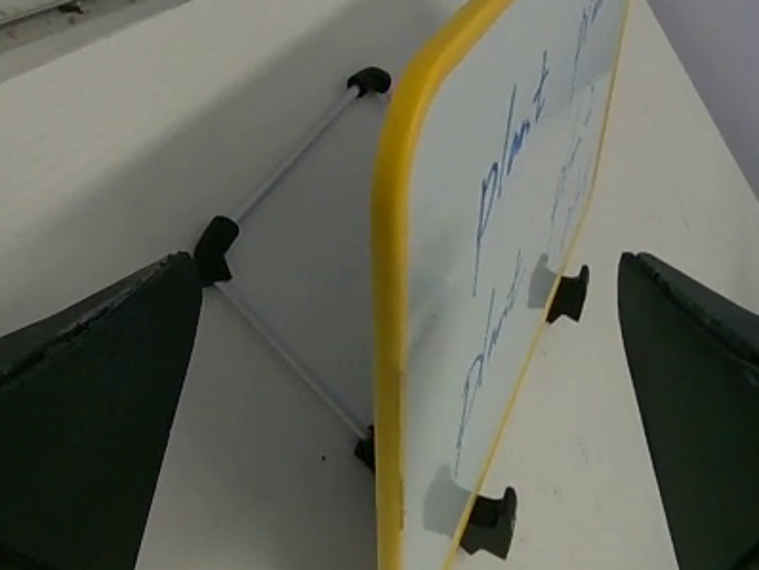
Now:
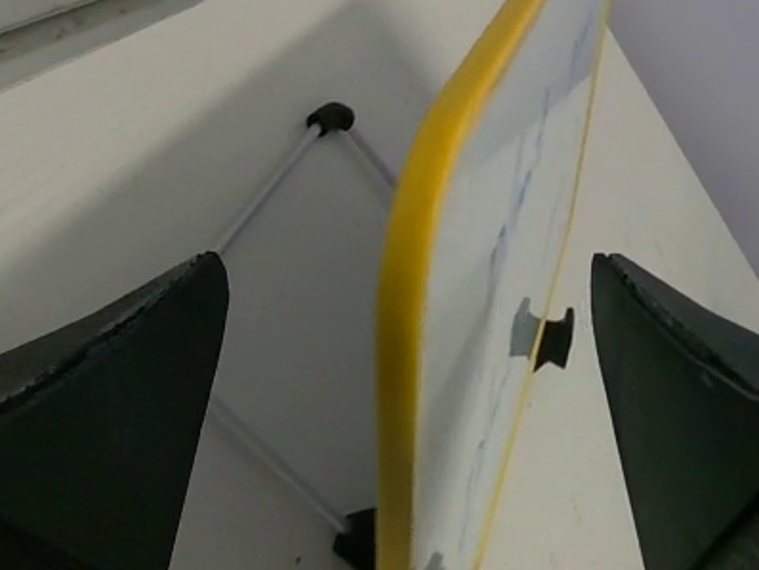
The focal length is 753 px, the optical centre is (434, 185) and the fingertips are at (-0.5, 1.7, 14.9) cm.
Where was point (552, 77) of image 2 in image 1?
[552, 41]
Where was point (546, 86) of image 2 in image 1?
[544, 49]
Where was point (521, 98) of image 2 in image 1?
[509, 57]
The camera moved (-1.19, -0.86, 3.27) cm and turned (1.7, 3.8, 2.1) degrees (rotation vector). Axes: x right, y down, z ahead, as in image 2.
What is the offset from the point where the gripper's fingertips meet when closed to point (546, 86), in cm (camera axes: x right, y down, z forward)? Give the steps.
Same point in image 1: (544, 49)
Lens distortion: small
Without the rotation = (544, 49) rotated by (-1.7, -3.8, -2.1) degrees = (488, 70)
Disparity in x = 488 − 546 = -58 px
Pixels from centre = 488 − 434 = 54 px
Depth = (focal length × move right − pixels from centre × move ahead) ÷ disparity = (753 × (-1.19) − 54 × 3.27) ÷ (-58) = (-896.07 − 176.58) ÷ (-58) = -1072.65 ÷ (-58) = 18.5 cm
Right of the camera = (x − centre x) × depth ÷ focal length = (546 − 434) × 18.5 ÷ 753 = 2.8 cm
Down from the camera = (y − centre y) × depth ÷ focal length = (86 − 185) × 18.5 ÷ 753 = -2.4 cm
Offset = (right, down, depth) − fingertips = (2.8, -2.4, 18.5) − (-0.5, 1.7, 14.9) = (3.3, -4.1, 3.6) cm
Between the fingers? no
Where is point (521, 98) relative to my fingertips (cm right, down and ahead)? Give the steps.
Same point in image 1: (509, 57)
Lens distortion: small
Without the rotation = (509, 57) rotated by (-1.7, -3.8, -2.1) degrees = (454, 79)
Disparity in x = 454 − 521 = -67 px
Pixels from centre = 454 − 434 = 20 px
Depth = (focal length × move right − pixels from centre × move ahead) ÷ disparity = (753 × (-1.19) − 20 × 3.27) ÷ (-67) = (-896.07 − 65.4) ÷ (-67) = -961.47 ÷ (-67) = 14.4 cm
Right of the camera = (x − centre x) × depth ÷ focal length = (521 − 434) × 14.4 ÷ 753 = 1.7 cm
Down from the camera = (y − centre y) × depth ÷ focal length = (98 − 185) × 14.4 ÷ 753 = -1.7 cm
Offset = (right, down, depth) − fingertips = (1.7, -1.7, 14.4) − (-0.5, 1.7, 14.9) = (2.2, -3.4, -0.5) cm
Between the fingers? no
